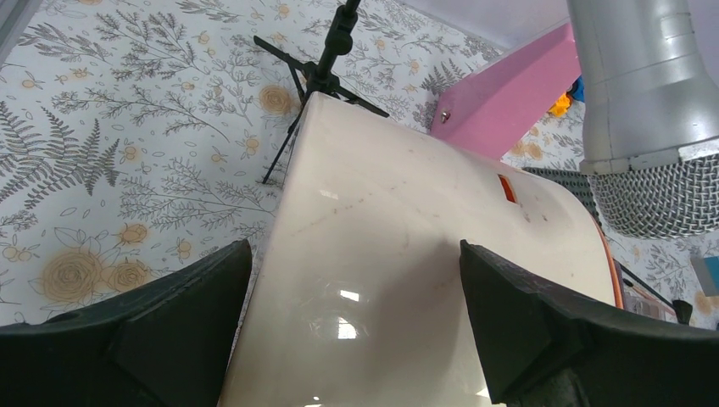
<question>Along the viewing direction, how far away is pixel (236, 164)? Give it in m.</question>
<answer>0.388</answer>
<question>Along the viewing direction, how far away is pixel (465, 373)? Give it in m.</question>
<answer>0.141</answer>
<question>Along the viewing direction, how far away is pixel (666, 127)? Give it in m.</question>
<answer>0.123</answer>
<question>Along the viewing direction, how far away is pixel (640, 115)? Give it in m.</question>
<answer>0.126</answer>
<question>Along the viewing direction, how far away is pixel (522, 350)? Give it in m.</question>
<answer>0.096</answer>
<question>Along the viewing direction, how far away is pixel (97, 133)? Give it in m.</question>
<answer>0.346</answer>
